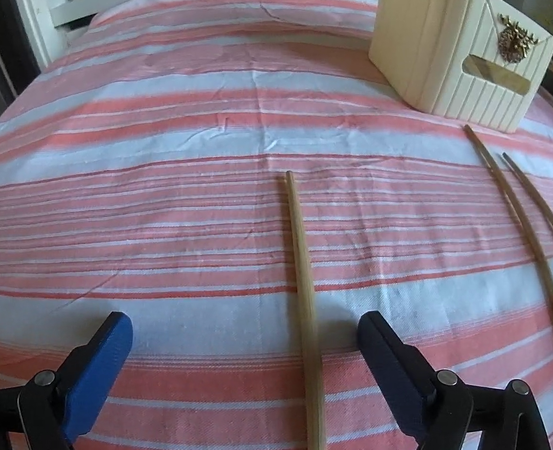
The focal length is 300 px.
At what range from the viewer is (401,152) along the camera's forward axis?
178 millimetres

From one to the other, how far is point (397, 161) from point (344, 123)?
0.04 meters

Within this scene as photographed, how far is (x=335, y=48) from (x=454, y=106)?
144 millimetres

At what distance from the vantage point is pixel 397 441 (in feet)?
0.28

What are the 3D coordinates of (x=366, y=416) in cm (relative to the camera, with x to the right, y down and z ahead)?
(3.6, 7.1, 9.1)

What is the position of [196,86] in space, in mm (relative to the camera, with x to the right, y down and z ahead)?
(-60, -109, 207)

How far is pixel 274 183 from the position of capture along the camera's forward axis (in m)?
0.15

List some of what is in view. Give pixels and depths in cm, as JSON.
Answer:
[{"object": "striped cloth", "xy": [149, 206], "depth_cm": 14.0}, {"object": "long wooden chopstick", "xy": [305, 302], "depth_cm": 11.7}]

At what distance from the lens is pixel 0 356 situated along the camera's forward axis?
0.08 m

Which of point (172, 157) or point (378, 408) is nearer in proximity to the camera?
point (378, 408)

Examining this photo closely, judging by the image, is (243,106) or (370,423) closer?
(370,423)

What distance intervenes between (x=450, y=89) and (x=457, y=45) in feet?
0.13

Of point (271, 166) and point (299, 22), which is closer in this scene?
point (271, 166)

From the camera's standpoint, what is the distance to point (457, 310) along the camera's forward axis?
119 mm

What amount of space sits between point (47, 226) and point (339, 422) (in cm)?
17.2

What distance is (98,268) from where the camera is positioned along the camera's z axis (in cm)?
11.7

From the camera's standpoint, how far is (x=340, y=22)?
1.147 feet

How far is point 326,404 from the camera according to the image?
0.308 ft
